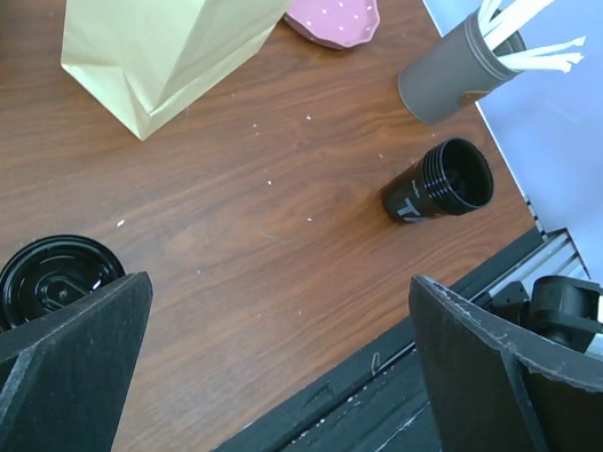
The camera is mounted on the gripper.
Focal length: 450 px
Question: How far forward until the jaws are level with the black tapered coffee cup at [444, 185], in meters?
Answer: 0.279 metres.

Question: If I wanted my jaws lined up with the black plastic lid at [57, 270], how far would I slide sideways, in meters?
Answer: Left: 0.181 metres.

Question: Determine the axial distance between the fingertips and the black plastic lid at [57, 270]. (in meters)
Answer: 0.113 metres.

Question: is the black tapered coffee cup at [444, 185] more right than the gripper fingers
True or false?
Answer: True.

